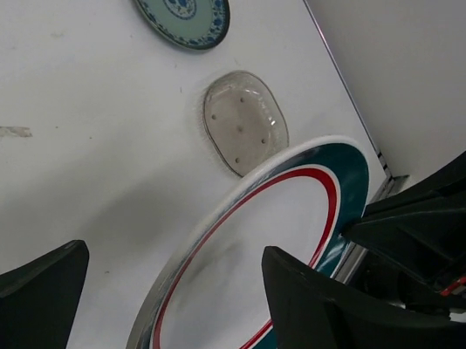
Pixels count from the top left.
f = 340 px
The lateral offset of the teal patterned plate at (193, 23) from the gripper fingertips is 11 millimeters right.
Along the gripper's pointing direction, the teal patterned plate at (193, 23) lies ahead of the fingertips by 392 millimeters.
